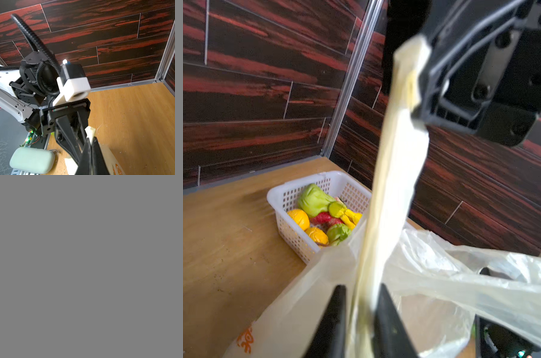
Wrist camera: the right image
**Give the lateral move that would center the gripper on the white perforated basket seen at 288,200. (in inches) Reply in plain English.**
The TCP must translate sideways to align with the white perforated basket seen at 288,200, by 6.3 inches to the left.

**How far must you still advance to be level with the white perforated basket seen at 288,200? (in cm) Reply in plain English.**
The fingertips would draw level with the white perforated basket seen at 288,200 after a forward move of 34.7 centimeters.

